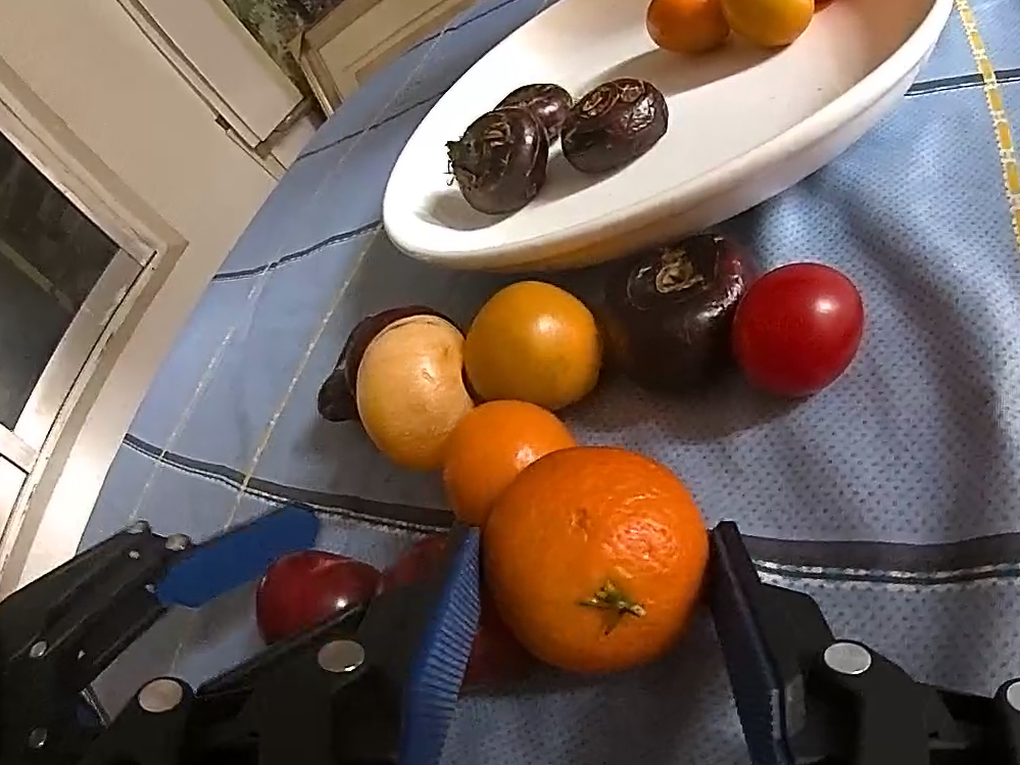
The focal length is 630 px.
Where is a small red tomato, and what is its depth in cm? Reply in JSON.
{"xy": [795, 328], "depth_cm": 12.9}
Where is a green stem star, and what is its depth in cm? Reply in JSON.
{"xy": [613, 602], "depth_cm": 10.3}
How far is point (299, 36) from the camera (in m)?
1.23
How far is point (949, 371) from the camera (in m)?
0.12
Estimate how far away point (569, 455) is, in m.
0.12
